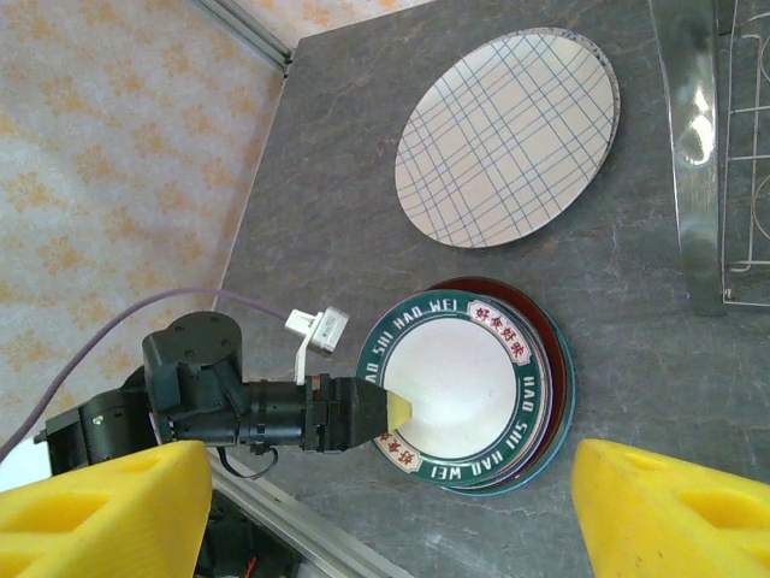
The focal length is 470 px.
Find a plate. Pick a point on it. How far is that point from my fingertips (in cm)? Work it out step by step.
Where the fingertips would meet: at (391, 462), depth ≈ 9.3 cm
Plate: at (507, 139), depth ≈ 51.5 cm
Ahead = object depth − fingertip depth = 51.5 − 9.3 = 42.2 cm
Right of the fingertips ≈ 12.8 cm
Down from the fingertips ≈ -19.5 cm
Distance = √(ahead² + right² + down²) = √(42.2² + 12.8² + (-19.5)²) = 48.2 cm
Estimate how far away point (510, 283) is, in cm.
48.7
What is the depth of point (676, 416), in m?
0.374
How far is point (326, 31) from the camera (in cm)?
80.0
